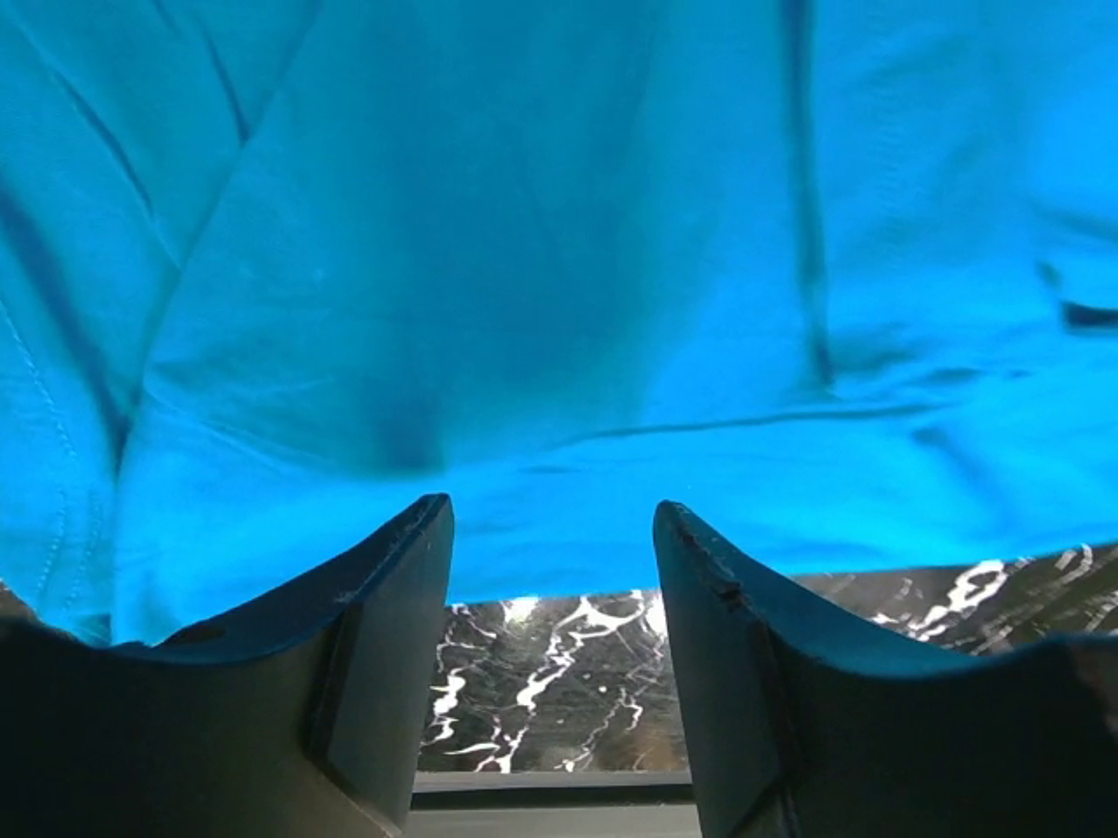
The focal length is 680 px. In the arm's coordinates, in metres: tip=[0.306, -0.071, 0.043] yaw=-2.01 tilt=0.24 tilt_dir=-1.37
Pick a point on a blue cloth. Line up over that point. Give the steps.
Blue cloth: at (565, 266)
Spot straight below the gripper: (536, 445)
Offset right in the image ~ 0.007 m
Offset up in the image ~ 0.043 m
Image right, in the arm's axes = (cos(yaw), sin(yaw)) = (cos(-2.01), sin(-2.01)) = (-0.425, -0.905)
Image up, in the arm's axes = (-sin(yaw), cos(yaw)) = (0.905, -0.425)
Move = offset right * image right + offset up * image up = 0.007 * (-0.425, -0.905) + 0.043 * (0.905, -0.425) = (0.036, -0.025) m
New position = tip + move = (0.306, -0.071) + (0.036, -0.025) = (0.342, -0.096) m
Distance to move = sqrt(0.036**2 + (-0.025)**2) = 0.044 m
Lined up before the move (within 0.02 m)? 0.044 >= 0.02, so no
